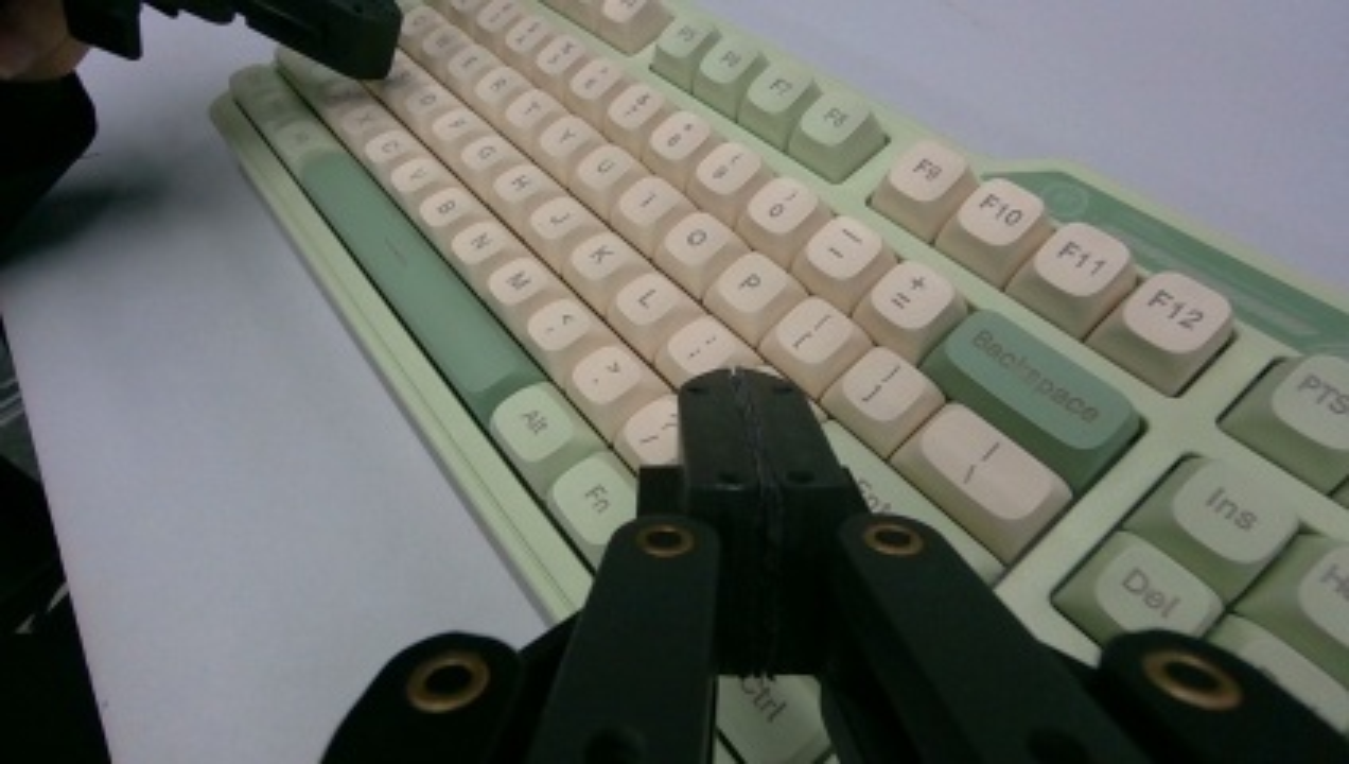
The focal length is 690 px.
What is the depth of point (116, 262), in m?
0.245
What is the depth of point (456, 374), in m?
0.159
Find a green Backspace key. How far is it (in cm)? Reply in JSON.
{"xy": [1032, 396], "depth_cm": 12.6}
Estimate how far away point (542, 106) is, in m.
0.200
